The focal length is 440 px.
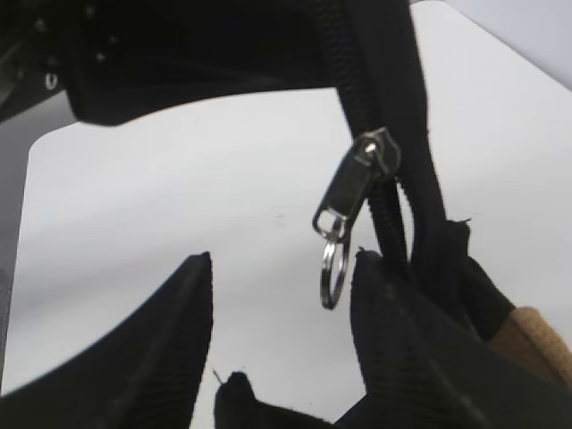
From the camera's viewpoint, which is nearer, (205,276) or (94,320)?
(205,276)

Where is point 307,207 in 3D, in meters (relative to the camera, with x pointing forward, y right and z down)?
(0.425, 0.018, 0.009)

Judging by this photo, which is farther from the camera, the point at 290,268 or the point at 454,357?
the point at 290,268

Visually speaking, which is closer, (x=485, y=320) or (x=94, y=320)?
(x=485, y=320)

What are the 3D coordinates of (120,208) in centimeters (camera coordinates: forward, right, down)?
(47.9, -18.2, 1.1)

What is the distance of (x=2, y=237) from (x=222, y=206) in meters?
0.39

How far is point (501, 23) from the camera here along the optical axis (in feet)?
1.76

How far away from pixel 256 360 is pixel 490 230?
223 millimetres

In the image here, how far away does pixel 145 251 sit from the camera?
433 millimetres

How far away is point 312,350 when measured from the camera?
13.24 inches

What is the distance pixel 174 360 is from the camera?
3.31 inches

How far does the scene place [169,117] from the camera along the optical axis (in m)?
0.57

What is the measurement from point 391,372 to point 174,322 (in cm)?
4.4

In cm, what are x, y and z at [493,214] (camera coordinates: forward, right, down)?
(38.5, 17.9, 1.4)

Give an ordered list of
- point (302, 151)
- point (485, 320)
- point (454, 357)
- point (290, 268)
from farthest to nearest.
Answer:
point (302, 151) > point (290, 268) > point (485, 320) > point (454, 357)

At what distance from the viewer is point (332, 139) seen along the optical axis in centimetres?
47.8

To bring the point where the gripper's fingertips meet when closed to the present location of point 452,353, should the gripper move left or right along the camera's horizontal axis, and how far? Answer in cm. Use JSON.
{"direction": "right", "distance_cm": 2.8}

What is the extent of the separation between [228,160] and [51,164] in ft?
0.80

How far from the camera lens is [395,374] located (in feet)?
0.28

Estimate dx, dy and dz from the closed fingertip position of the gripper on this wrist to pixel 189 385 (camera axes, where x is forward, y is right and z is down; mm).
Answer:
(-24, -20, 16)

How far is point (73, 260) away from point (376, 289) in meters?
0.42

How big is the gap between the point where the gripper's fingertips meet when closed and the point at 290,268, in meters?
0.27

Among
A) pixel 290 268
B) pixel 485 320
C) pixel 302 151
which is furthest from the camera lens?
pixel 302 151

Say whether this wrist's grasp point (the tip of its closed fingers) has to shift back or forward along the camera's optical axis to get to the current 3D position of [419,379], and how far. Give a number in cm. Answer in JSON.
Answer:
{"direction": "back", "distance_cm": 5.1}

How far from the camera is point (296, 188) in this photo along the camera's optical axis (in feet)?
1.46

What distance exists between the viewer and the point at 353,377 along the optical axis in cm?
31.7

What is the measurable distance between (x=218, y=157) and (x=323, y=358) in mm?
258
